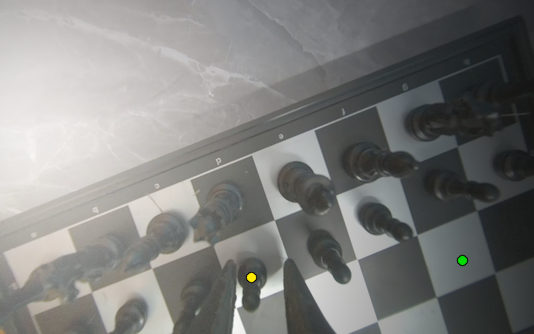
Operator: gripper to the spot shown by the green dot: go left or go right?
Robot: right
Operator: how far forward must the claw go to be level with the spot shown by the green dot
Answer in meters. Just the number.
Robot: 0.008
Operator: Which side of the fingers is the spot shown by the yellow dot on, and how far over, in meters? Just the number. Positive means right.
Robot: -0.004
